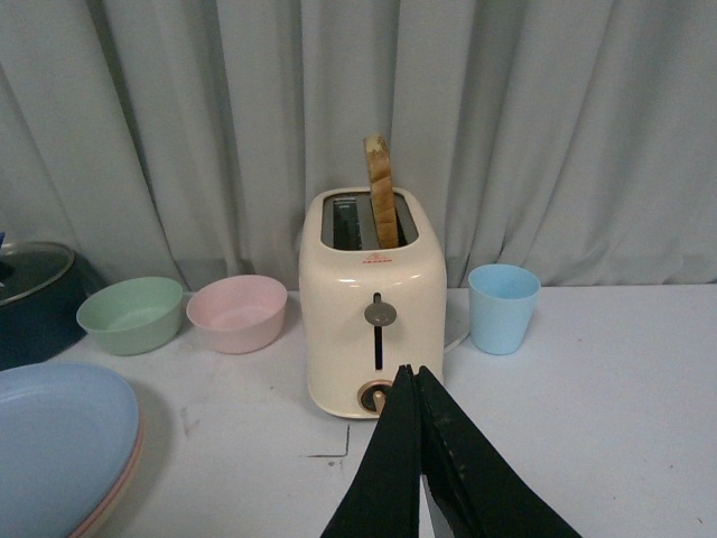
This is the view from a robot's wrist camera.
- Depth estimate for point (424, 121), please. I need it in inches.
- Approximately 19in.
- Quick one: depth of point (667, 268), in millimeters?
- 603mm or so.
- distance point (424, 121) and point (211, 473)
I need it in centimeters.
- ~39cm
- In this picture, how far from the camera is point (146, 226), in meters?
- 0.56m, roughly.
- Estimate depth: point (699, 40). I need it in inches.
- Depth: 17in.
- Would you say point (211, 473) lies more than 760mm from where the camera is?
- no
